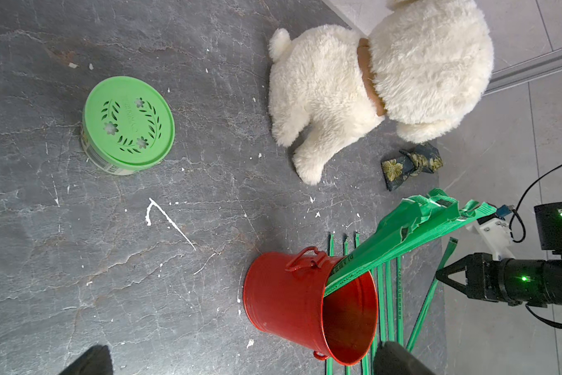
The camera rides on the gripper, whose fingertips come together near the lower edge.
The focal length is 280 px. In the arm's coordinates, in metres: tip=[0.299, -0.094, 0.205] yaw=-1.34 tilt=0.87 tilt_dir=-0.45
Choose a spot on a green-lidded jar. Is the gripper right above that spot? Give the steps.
Green-lidded jar: pixel (127, 119)
Going straight down, the gripper lands at: (115, 299)
Gap right in the picture ≈ -0.013 m (measured parallel to the ground, though from here the point appears right of the landing spot)
Gap up in the picture ≈ 0.132 m
Picture right, in the arm's axes = (cos(yaw), sin(yaw)) = (cos(-1.34), sin(-1.34)) = (0.229, -0.973)
Picture up, in the arm's axes = (-sin(yaw), cos(yaw)) = (0.973, 0.229)
Move = gap right × picture right + gap up × picture up = -0.013 × (0.229, -0.973) + 0.132 × (0.973, 0.229) = (0.125, 0.043) m
Target = tip + move = (0.299, -0.094) + (0.125, 0.043) = (0.424, -0.051) m
Distance to move = √(0.125² + 0.043²) = 0.132 m
Lined up (within 0.02 m)? 0.132 ≥ 0.02, so no
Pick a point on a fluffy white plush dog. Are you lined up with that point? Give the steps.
Fluffy white plush dog: pixel (428, 48)
Going straight down, the gripper lands at: (115, 299)
Gap right in the picture ≈ 0.214 m
Gap up in the picture ≈ 0.212 m
Picture right, in the arm's axes = (cos(yaw), sin(yaw)) = (cos(-1.34), sin(-1.34)) = (0.229, -0.973)
Picture up, in the arm's axes = (-sin(yaw), cos(yaw)) = (0.973, 0.229)
Move = gap right × picture right + gap up × picture up = 0.214 × (0.229, -0.973) + 0.212 × (0.973, 0.229) = (0.255, -0.160) m
Target = tip + move = (0.299, -0.094) + (0.255, -0.160) = (0.554, -0.254) m
Distance to move = √(0.255² + (-0.160)²) = 0.301 m
Lined up (within 0.02 m)? 0.301 ≥ 0.02, so no
